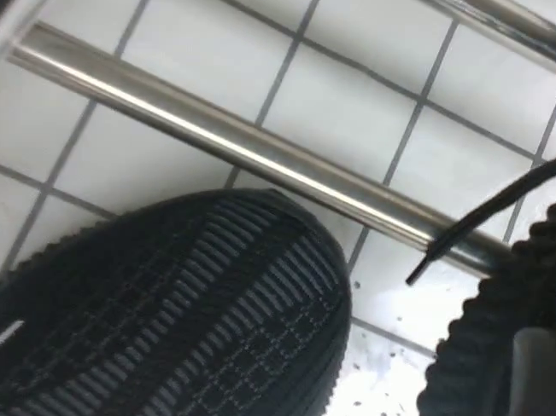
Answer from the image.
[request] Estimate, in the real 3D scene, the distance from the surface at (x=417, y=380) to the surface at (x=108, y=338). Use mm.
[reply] 100
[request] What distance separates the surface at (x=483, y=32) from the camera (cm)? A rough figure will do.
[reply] 26
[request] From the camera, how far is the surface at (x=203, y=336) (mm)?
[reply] 198
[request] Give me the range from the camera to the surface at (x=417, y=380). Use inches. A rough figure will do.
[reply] 10
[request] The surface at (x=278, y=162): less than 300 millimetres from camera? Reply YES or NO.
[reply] YES
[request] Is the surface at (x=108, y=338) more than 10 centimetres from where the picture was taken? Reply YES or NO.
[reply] YES
